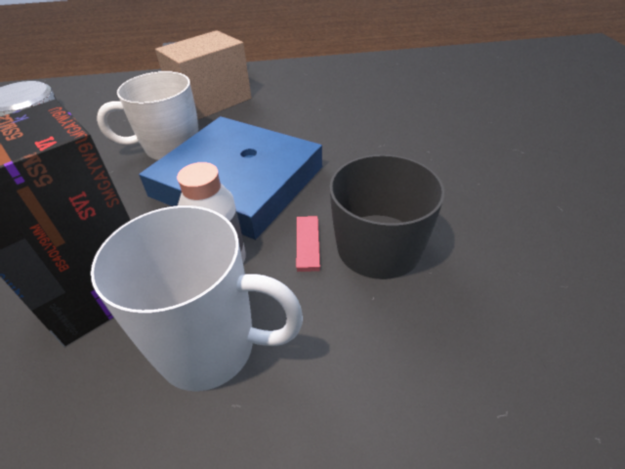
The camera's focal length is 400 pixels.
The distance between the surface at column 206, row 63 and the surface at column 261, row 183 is 8.8 in.
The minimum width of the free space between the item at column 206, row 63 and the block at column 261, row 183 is 2.5 in.
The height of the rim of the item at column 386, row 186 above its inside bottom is 2.5 in.
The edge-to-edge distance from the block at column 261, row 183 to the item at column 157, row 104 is 0.4 in.
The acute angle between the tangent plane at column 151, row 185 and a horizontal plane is 89 degrees.
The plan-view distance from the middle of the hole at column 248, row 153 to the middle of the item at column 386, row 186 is 6.8 in.
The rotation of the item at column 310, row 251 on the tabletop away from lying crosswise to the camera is 89 degrees.
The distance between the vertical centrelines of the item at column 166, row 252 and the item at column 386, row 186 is 6.8 in.
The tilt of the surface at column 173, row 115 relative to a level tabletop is 88 degrees.
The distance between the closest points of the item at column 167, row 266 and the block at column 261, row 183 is 3.0 in.
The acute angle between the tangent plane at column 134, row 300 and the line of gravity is 3 degrees.
